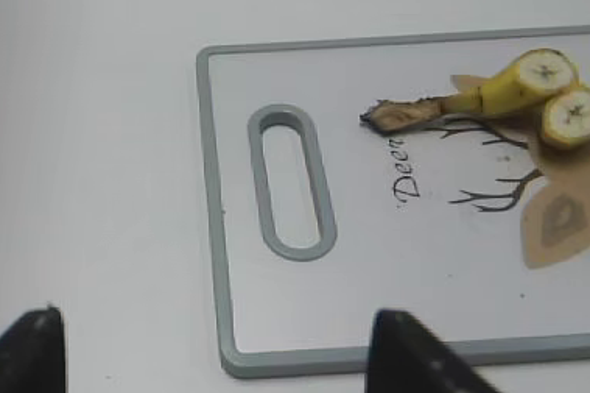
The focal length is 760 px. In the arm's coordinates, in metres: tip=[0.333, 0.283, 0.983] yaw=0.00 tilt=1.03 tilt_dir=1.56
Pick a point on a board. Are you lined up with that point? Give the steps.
Board: at (234, 283)
Spot straight below the gripper: below the image
Gap right in the image ≈ 0.018 m
Gap up in the image ≈ 0.146 m
Image right, in the arm's axes = (cos(yaw), sin(yaw)) = (cos(0.00), sin(0.00)) = (1.000, 0.000)
Image up, in the arm's axes = (-sin(yaw), cos(yaw)) = (0.000, 1.000)
Move = gap right × image right + gap up × image up = 0.018 × (1.000, 0.000) + 0.146 × (0.000, 1.000) = (0.018, 0.146) m
Target = tip + move = (0.333, 0.283) + (0.018, 0.146) = (0.351, 0.429) m
Length of the move = √(0.018² + 0.146²) = 0.147 m
Lined up (within 0.02 m)? 0.147 ≥ 0.02, so no
